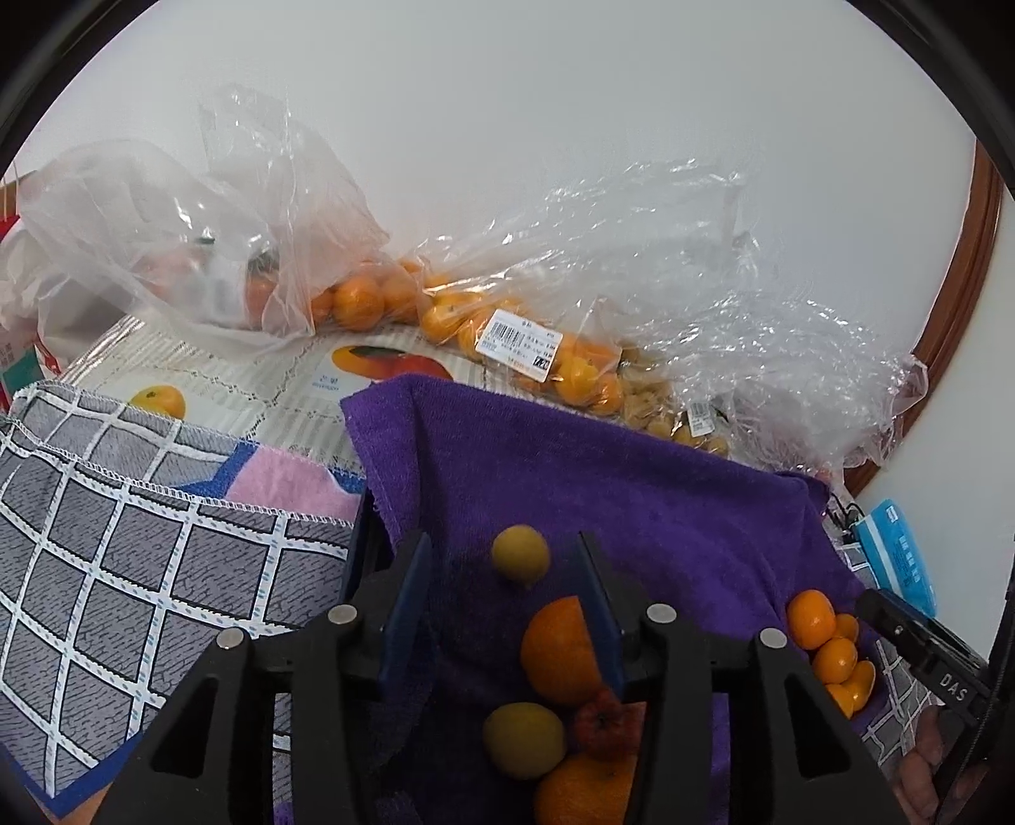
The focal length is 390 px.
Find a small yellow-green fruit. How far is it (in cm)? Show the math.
Location: (519, 554)
Edge pixels: (498, 535), (545, 573)
Size in pixels = √((545 - 498)² + (573 - 535)²) = 60 px
Real size ≈ 2.5 cm
Depth = focal length · real size / size in pixels = 390 · 2.5 / 60 = 16.2 cm
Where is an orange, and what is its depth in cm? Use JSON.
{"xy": [558, 660], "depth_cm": 10.9}
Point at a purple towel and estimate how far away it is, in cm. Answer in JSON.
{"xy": [720, 539], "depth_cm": 22.3}
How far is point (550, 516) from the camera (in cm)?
19.2
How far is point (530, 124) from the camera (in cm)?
24.5
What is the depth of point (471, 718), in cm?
10.8
